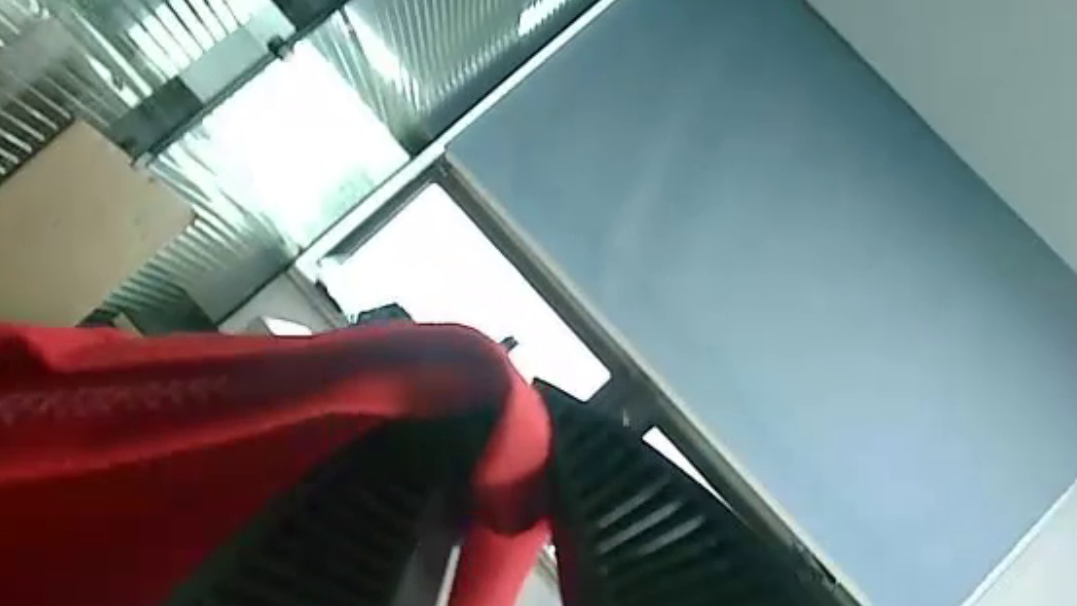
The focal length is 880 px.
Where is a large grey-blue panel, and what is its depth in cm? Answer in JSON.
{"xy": [781, 246], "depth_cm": 214.3}
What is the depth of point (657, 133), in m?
2.143
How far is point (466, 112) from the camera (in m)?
2.117
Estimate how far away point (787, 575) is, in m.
0.090
